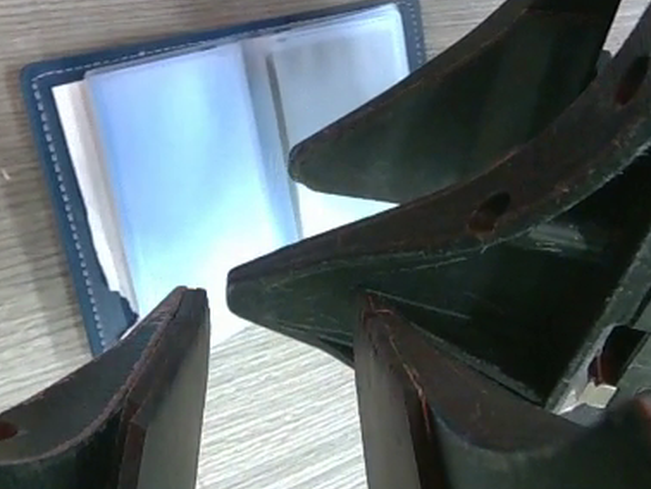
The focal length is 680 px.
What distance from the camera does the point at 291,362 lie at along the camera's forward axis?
0.886 feet

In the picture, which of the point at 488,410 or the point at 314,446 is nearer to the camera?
the point at 488,410

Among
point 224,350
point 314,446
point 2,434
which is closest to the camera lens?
point 2,434

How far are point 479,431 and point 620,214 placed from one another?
0.058 metres

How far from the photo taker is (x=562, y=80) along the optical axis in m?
0.173

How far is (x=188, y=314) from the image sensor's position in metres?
0.126

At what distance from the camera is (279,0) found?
9.31 inches

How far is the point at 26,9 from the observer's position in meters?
0.196

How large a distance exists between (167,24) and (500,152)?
4.49 inches

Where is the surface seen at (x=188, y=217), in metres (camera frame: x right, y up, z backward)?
(-0.046, 0.009, -0.226)

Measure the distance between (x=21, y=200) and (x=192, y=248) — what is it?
0.185 feet

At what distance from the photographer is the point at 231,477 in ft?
0.874

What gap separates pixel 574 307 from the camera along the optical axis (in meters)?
0.132

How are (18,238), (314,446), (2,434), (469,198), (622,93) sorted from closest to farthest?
(2,434) → (622,93) → (469,198) → (18,238) → (314,446)

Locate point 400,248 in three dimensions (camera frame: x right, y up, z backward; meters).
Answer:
(0.015, -0.001, -0.136)

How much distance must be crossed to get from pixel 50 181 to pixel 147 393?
140mm

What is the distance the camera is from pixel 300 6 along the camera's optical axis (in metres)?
0.241

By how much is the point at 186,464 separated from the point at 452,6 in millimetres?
222

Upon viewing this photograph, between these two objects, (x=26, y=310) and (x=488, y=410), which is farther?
(x=26, y=310)

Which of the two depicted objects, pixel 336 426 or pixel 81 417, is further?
pixel 336 426

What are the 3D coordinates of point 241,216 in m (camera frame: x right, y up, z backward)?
(-0.029, 0.010, -0.236)

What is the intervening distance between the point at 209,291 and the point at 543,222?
0.145m

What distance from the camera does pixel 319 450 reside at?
0.286 metres
